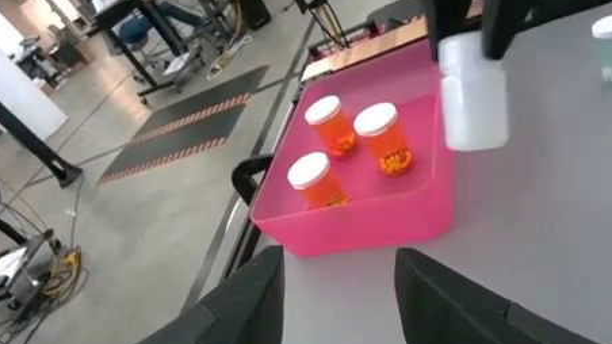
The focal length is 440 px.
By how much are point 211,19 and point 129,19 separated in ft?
2.376

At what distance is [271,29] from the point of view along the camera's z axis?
4.088 metres

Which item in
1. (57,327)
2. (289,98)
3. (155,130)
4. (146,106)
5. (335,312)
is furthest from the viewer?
(146,106)

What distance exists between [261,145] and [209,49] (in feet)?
7.390

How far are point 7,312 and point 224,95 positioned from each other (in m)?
2.062

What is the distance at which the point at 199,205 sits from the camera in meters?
2.407

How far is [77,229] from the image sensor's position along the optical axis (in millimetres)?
3020

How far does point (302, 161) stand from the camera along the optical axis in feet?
1.484

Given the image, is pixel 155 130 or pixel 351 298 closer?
pixel 351 298

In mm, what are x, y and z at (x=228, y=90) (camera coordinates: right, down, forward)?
(-617, -646, 3487)

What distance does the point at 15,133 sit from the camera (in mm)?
3468

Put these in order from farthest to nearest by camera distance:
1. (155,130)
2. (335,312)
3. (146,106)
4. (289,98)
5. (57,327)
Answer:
(146,106), (155,130), (289,98), (57,327), (335,312)

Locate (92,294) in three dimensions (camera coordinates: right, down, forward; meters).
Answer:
(-1.140, 0.654, 2.294)

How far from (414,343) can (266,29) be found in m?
4.321

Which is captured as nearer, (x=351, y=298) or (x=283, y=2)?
(x=351, y=298)

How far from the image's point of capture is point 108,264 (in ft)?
8.017

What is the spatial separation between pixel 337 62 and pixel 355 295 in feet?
1.581

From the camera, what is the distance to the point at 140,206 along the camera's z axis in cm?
277.5

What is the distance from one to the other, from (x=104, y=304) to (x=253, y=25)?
2.962 metres

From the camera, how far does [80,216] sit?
10.430ft

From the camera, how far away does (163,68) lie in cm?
433.2

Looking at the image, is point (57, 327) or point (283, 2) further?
point (283, 2)

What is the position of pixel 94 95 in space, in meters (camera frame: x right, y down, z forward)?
(-2.541, -0.915, 5.237)
